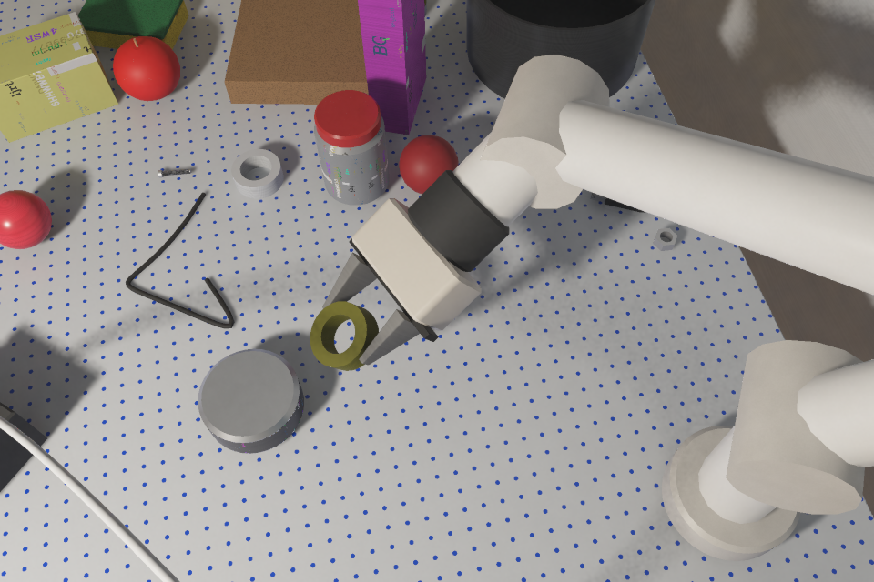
### Identify the one closer to the camera: pixel x=434, y=264 or pixel x=263, y=151.
Pixel x=434, y=264.

### Is the nut at x=668, y=235 more than 110 centimeters from where the picture was taken?
Nope.

### More than 100 centimeters between the camera and pixel x=488, y=266?
Nope.

### Along the viewing direction, how far away is the box at x=295, y=52?
Approximately 87.3 centimeters.

### Between pixel x=475, y=137 and pixel x=365, y=10, which is further from where the shot was taken?
Pixel x=475, y=137.

### What's the distance between the box at x=295, y=52 and the nut at x=668, y=235?
Approximately 44.2 centimeters.

